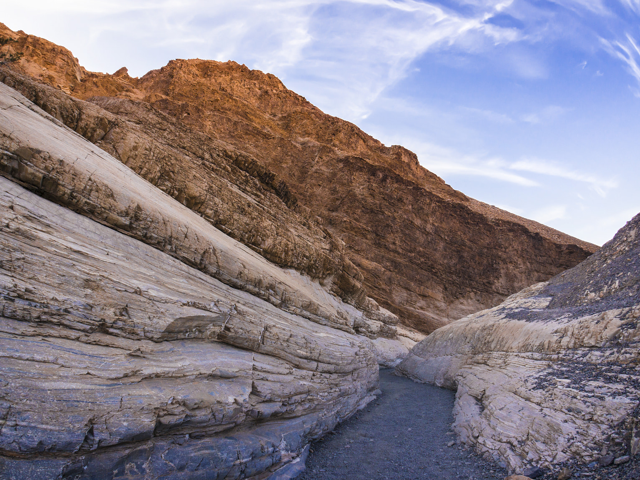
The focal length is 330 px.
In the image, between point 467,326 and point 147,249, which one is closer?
point 147,249

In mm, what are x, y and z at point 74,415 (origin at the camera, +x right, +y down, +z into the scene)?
(-3602, 2555, 4733)

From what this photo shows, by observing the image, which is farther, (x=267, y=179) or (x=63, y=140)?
(x=267, y=179)

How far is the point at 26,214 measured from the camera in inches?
221

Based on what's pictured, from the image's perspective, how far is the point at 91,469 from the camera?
15.7 feet

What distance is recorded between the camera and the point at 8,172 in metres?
6.13

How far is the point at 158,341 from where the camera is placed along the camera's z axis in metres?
6.54

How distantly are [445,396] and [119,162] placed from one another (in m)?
16.2

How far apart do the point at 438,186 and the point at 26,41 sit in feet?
193

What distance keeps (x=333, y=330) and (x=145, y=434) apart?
929 centimetres

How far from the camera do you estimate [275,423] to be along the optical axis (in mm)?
8456

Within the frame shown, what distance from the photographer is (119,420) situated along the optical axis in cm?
514

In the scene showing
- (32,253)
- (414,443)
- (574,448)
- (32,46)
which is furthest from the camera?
(32,46)

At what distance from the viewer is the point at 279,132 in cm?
4943

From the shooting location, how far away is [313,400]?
10.1 m

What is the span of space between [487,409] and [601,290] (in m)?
8.04

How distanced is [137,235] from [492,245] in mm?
47211

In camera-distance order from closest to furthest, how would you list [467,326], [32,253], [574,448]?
[32,253] < [574,448] < [467,326]

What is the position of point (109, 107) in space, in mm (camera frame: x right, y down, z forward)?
(-11780, -7365, 18069)

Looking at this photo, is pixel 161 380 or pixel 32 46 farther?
pixel 32 46

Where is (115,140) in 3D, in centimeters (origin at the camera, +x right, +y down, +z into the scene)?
(-671, -326, 1061)

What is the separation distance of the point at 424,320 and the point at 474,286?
388 inches

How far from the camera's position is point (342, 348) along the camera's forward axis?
13.1 metres
